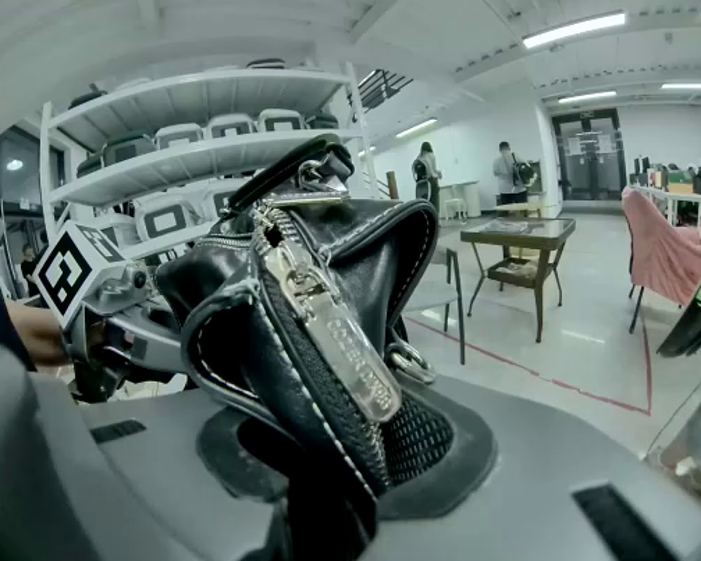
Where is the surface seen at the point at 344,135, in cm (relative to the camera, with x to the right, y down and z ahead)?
(-4.1, -95.9, 120.3)

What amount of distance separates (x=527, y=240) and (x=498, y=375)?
75.3 centimetres

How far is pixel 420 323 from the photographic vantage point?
163.1cm

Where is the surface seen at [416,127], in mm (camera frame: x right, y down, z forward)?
(1679, -3801, 4327)

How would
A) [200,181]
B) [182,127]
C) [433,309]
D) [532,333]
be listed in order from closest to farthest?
[182,127] < [532,333] < [200,181] < [433,309]

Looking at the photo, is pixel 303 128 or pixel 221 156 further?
pixel 303 128

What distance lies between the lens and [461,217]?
13.987 feet

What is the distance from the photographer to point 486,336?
1292 mm

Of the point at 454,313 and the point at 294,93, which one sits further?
the point at 454,313

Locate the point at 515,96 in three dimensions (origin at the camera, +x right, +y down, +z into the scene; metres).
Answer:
(3.413, -3.648, 2.654)

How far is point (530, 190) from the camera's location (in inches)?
116.78

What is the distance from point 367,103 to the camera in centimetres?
417.0

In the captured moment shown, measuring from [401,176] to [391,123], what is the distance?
1.39 m

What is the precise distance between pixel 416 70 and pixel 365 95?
2.46 m

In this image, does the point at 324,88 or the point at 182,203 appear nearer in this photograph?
the point at 182,203

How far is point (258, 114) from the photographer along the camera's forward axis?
4.328ft

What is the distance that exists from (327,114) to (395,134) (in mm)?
4231

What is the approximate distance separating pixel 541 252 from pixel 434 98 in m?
4.56

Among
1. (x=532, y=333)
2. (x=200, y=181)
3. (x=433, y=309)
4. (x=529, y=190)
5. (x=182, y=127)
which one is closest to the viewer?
(x=182, y=127)

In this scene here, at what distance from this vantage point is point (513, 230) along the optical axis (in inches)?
42.09

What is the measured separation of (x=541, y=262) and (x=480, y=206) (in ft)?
13.06

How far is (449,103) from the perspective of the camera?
339.7 cm

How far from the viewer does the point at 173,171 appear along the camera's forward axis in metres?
0.99
